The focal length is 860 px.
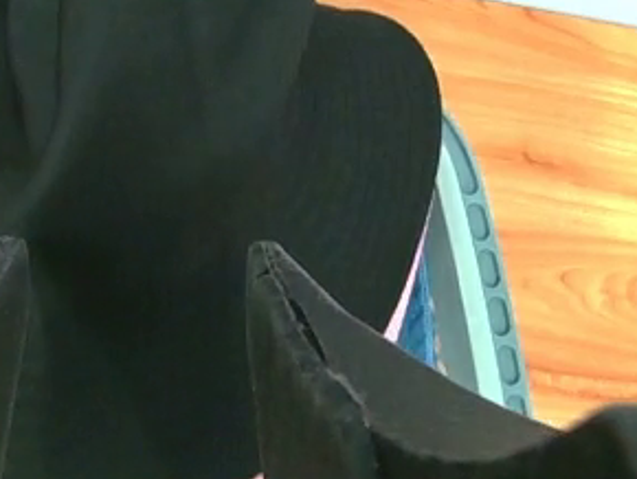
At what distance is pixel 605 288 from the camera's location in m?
0.487

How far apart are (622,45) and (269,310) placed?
0.446 meters

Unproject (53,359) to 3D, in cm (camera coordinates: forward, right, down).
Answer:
(15.9, -5.0, 2.3)

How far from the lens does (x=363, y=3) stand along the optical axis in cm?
47.6

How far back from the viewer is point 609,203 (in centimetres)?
49.6

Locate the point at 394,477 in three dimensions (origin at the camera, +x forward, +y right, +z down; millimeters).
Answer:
(60, 5, 16)

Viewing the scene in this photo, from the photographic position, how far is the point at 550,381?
18.56 inches

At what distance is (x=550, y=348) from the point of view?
474 mm

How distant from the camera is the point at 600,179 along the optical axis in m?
0.496

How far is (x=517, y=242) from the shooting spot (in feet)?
1.569

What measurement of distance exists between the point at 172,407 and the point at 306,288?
6.1 centimetres

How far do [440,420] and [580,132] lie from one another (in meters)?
0.447

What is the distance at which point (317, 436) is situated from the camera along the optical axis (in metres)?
0.087

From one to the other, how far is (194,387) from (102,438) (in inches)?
0.80

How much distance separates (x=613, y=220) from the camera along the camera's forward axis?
0.495 m

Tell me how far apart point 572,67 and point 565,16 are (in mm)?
31

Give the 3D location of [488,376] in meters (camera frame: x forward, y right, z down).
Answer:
(0.278, 0.050, 0.041)
